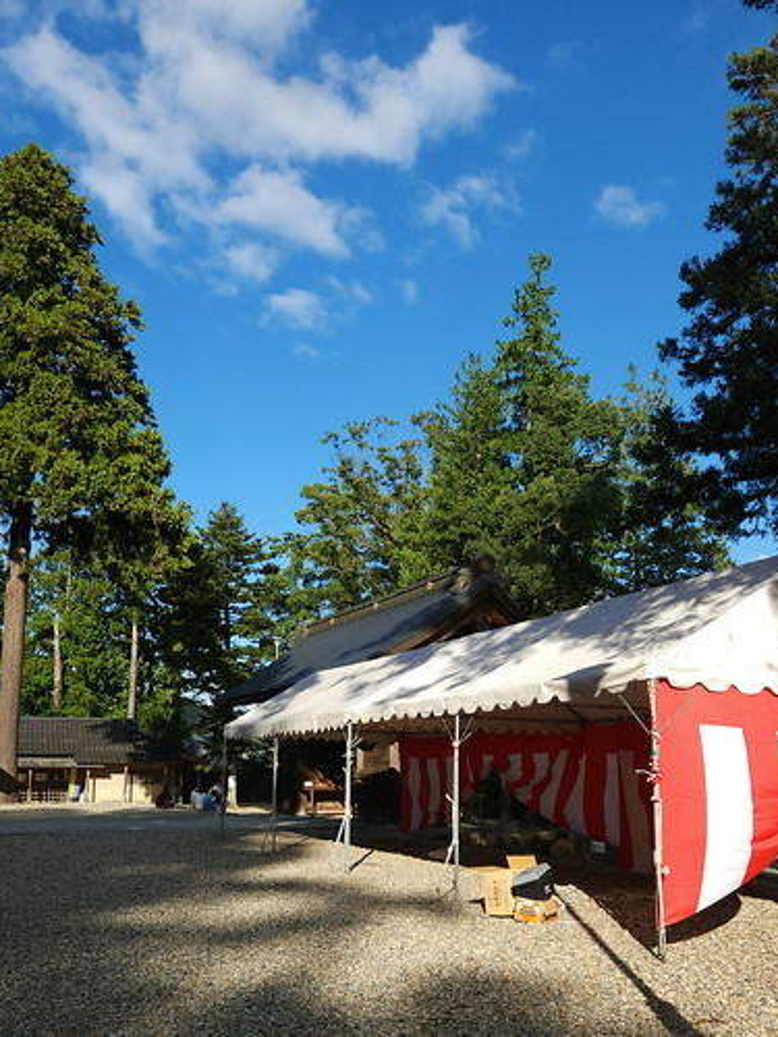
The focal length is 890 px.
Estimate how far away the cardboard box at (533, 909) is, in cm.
814.8
